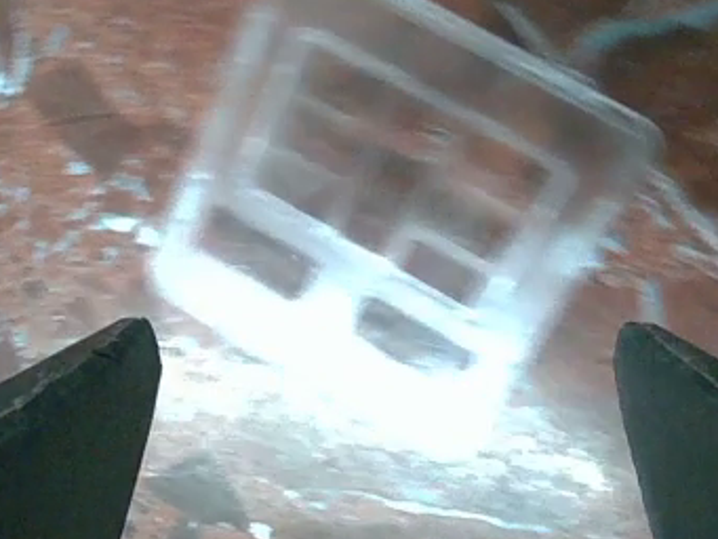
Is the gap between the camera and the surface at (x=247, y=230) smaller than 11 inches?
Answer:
Yes
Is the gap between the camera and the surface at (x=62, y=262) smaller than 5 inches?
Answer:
No
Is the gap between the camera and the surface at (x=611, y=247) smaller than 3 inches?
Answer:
No
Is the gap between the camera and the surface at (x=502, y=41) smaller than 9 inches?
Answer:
Yes
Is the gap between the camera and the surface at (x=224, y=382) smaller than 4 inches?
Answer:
No
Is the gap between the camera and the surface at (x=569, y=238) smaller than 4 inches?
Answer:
No
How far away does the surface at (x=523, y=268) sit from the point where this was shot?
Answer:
7.3 inches
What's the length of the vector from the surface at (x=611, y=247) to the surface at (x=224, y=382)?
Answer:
4.2 inches
